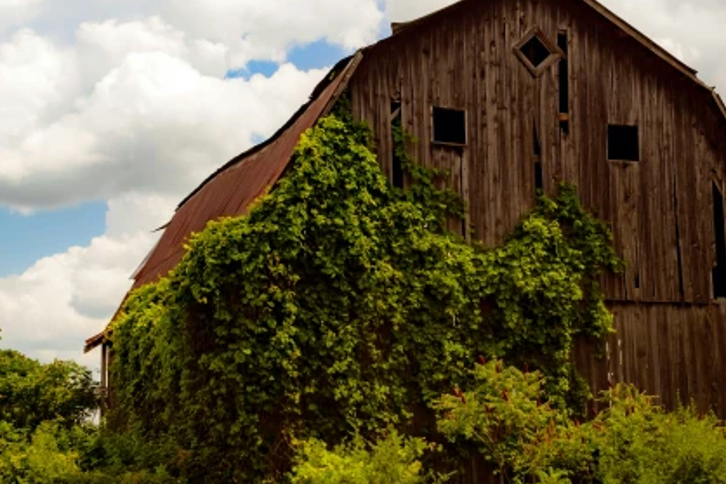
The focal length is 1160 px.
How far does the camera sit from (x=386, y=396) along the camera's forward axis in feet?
66.7

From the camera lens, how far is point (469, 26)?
74.2 feet

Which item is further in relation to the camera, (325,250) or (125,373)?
(125,373)

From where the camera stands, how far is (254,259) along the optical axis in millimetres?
19612

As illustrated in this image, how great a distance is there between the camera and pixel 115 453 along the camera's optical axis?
74.9ft

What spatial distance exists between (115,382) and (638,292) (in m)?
13.5

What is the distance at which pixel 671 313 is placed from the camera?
23.0 m

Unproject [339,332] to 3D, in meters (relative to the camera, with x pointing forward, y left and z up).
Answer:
(20.00, 0.40, -1.56)

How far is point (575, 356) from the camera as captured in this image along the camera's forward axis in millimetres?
22112

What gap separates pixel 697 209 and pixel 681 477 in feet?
22.4

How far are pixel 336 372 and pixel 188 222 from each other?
531 inches

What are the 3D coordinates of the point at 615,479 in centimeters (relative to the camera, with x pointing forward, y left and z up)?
(1876, -412, -388)

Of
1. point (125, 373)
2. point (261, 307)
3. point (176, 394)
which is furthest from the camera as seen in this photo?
point (125, 373)

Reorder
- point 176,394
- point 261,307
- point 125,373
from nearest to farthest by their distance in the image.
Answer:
point 261,307, point 176,394, point 125,373

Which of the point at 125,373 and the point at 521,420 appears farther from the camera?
the point at 125,373

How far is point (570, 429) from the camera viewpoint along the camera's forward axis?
65.4ft

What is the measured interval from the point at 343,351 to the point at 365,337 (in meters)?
0.61

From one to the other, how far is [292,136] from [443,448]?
7219 mm

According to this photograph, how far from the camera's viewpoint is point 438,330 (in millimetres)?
20910

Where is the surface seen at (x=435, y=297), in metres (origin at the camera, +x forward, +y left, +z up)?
(21.07, -1.31, -1.01)

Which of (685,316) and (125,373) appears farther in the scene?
(125,373)

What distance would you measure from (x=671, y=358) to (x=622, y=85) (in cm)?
555

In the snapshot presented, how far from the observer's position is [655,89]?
23.6 metres
